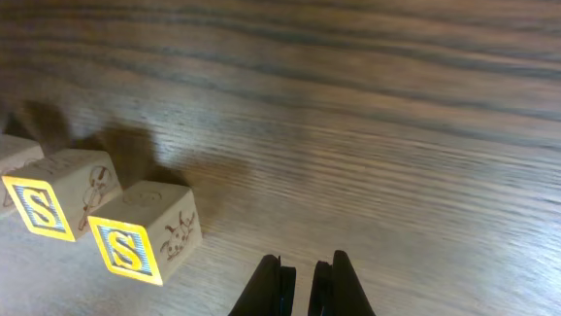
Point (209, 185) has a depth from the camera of 13.8 centimetres.
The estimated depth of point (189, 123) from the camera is 12.8 centimetres.
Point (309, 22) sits 9.6 centimetres from the camera.
